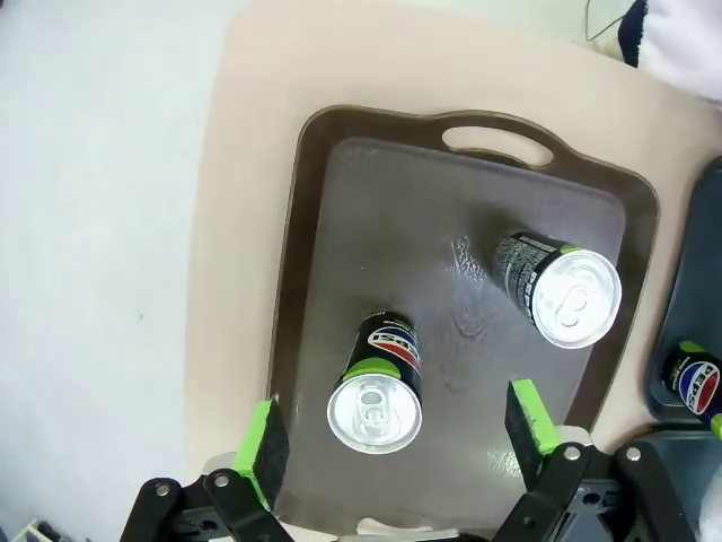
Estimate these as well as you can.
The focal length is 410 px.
Q: hey which is further back, the surface at (357, 98) or the surface at (368, 394)
Reply in plain English.
A: Between the surface at (368, 394) and the surface at (357, 98), the one that lies farther from the camera is the surface at (357, 98).
Q: Please report the distance between the lens and the surface at (306, 147). Measure in cm. Reply in plain English.
A: The distance between the lens and the surface at (306, 147) is 27.2 cm.
Q: From this vantage point, how far off is the surface at (538, 203)? Measure in cm. Reply in plain English.
A: The surface at (538, 203) has a depth from the camera of 28.9 cm.
Q: Which sits further from the lens, the surface at (415, 514) or the surface at (114, 158)? Reply in plain English.
A: From the camera's viewpoint, the farther of the surface at (114, 158) and the surface at (415, 514) is the surface at (415, 514).
Q: What is the distance between the camera and the surface at (322, 41)? Measure in cm. Reply in plain English.
A: Seen from the camera, the surface at (322, 41) lies at a depth of 27.0 cm.
Q: dist the surface at (538, 203) to the surface at (306, 147)? Measure in cm. Reply in plain English.
A: The straight-line distance between the surface at (538, 203) and the surface at (306, 147) is 17.8 cm.
